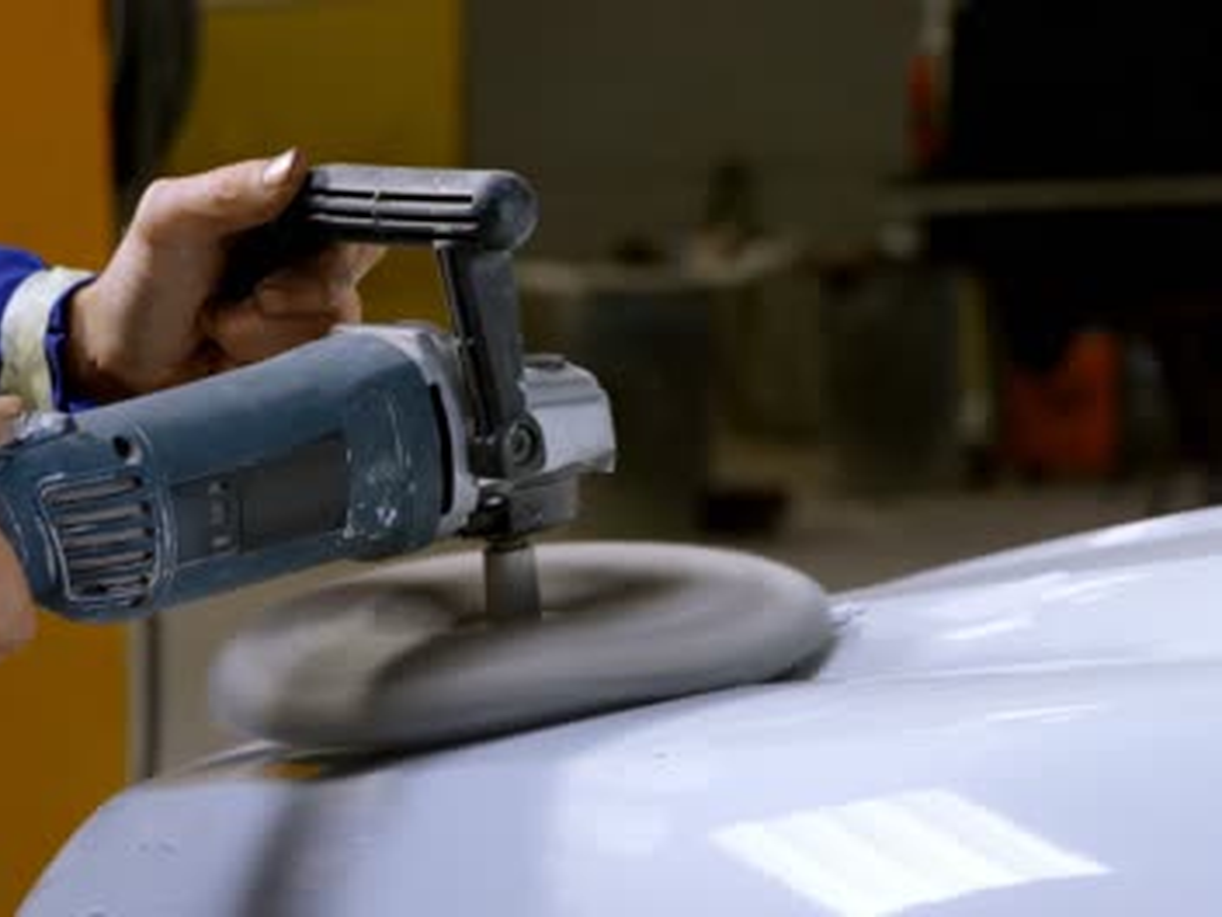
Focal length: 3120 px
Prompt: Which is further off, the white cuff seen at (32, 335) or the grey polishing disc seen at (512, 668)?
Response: The white cuff, I'd say.

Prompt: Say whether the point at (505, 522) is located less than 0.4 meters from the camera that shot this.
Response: No.

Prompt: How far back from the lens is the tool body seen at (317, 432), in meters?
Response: 0.913 meters from the camera.

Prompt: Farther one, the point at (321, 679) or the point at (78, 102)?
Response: It would be the point at (78, 102).

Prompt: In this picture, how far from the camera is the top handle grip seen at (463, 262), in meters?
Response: About 0.917 meters.

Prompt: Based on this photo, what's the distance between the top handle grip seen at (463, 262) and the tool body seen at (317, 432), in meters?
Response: Roughly 0.066 meters in a straight line.

